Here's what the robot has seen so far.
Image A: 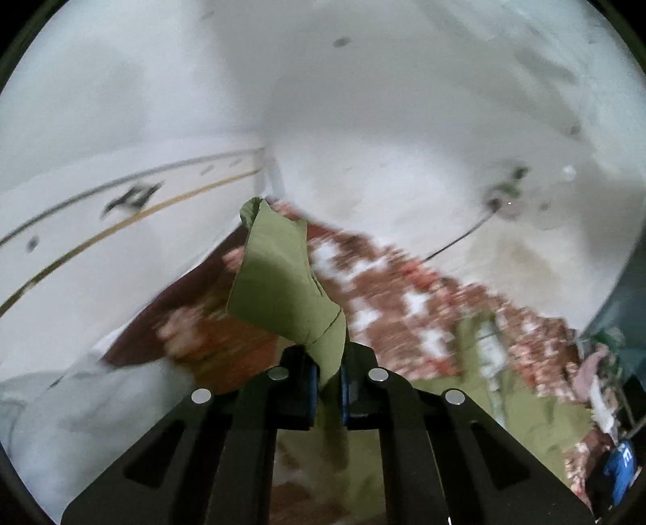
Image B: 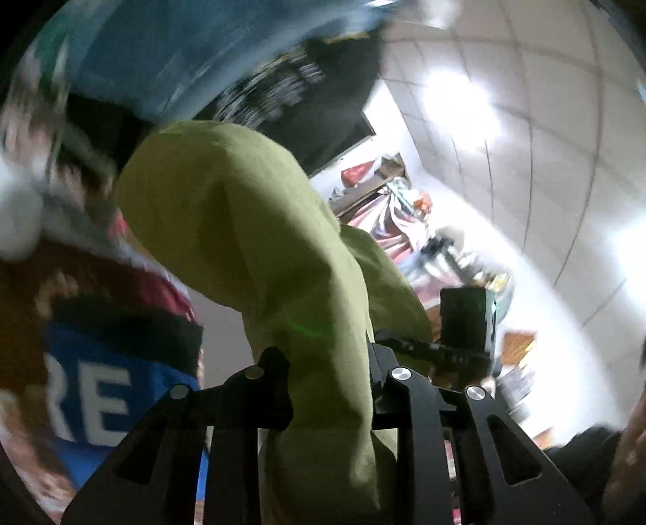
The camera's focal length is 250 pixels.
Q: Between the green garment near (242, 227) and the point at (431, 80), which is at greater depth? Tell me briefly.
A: It would be the point at (431, 80).
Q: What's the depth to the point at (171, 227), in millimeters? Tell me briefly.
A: It's 104 millimeters away.
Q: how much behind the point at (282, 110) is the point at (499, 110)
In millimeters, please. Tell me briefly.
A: Estimated 999 millimeters.
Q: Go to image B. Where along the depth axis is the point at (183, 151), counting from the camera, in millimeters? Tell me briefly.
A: It's roughly 97 millimeters from the lens.
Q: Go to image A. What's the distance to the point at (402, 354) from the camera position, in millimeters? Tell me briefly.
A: That's 609 millimeters.
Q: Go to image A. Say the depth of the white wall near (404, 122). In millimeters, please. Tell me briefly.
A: That's 744 millimeters.
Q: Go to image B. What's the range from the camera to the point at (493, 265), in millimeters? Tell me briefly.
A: 1890 millimeters.
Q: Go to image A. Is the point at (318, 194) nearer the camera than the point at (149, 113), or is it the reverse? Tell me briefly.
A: the point at (149, 113)
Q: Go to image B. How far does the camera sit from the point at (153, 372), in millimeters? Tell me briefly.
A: I'd say 222 millimeters.
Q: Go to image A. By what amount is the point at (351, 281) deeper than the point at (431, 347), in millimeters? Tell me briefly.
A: Around 111 millimeters deeper.
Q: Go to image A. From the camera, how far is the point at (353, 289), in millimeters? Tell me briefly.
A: The camera is 758 millimeters from the point at (353, 289).
